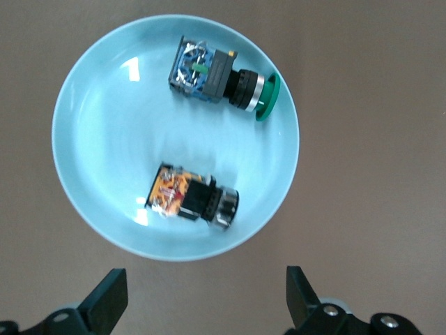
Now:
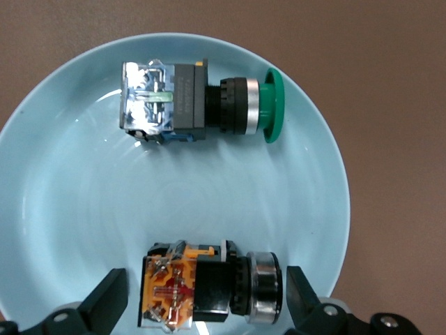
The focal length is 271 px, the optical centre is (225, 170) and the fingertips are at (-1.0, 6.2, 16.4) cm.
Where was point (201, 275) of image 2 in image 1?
[191, 189]
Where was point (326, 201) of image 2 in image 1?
[280, 170]
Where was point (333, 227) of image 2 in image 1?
[278, 187]
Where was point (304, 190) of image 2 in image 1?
[269, 158]
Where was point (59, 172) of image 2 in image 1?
[110, 92]
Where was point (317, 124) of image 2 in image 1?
[292, 119]
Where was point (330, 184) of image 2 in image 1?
[286, 160]
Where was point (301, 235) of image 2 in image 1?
[257, 186]
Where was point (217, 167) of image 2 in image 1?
[217, 125]
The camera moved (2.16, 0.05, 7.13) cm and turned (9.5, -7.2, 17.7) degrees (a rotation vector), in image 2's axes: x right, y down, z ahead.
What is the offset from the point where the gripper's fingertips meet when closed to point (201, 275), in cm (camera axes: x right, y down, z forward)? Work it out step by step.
Match in image 1: (191, 189)
Lens distortion: small
Without the rotation = (191, 189) rotated by (-9.5, 7.2, -17.7) degrees = (239, 239)
Disparity in x = 239 - 201 = 38 px
Pixels from centre = 239 - 225 = 14 px
Depth = (focal length × move right - pixels from centre × move ahead) / disparity = (271 × 2.16 - 14 × 7.13) / 38 = (585.36 - 99.82) / 38 = 485.54 / 38 = 12.8 cm
Right of the camera = (x - centre x) × depth / focal length = (201 - 225) × 12.8 / 271 = -1.1 cm
Down from the camera = (y - centre y) × depth / focal length = (275 - 170) × 12.8 / 271 = 5.0 cm
From the fingertips = (right, down, depth) - fingertips = (-1.1, 5.0, 12.8) - (-1.0, 6.2, 16.4) = (-0.1, -1.2, -3.6) cm
Between the fingers? maybe
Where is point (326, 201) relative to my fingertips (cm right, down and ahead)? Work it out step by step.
Match in image 1: (280, 170)
Lens distortion: small, but there's too little parallax to triangulate reliably
Depth ≈ 15.4 cm
Right of the camera = (x - centre x) × depth / focal length = (326 - 225) × 15.4 / 271 = 5.7 cm
Down from the camera = (y - centre y) × depth / focal length = (201 - 170) × 15.4 / 271 = 1.8 cm
From the fingertips = (right, down, depth) - fingertips = (5.7, 1.8, 15.4) - (-1.0, 6.2, 16.4) = (6.7, -4.4, -1.0) cm
Between the fingers? no
